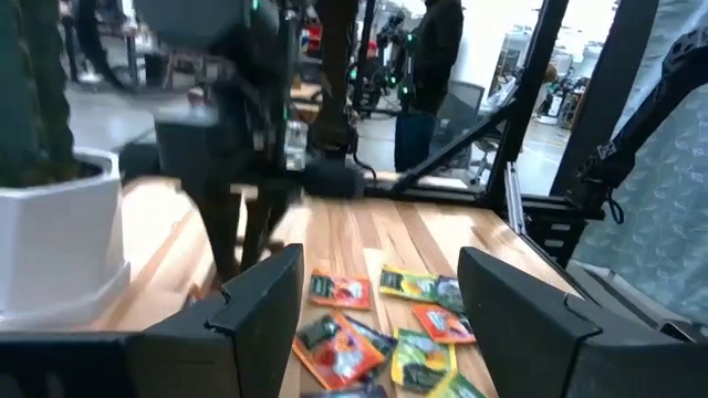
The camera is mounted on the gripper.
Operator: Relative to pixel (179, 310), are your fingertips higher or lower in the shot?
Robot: higher
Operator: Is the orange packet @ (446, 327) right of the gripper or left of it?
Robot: right
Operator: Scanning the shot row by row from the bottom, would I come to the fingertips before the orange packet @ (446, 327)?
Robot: no
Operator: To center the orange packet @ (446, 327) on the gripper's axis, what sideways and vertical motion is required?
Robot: 0.091 metres to the right; 0.219 metres down
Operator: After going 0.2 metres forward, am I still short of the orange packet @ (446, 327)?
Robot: yes
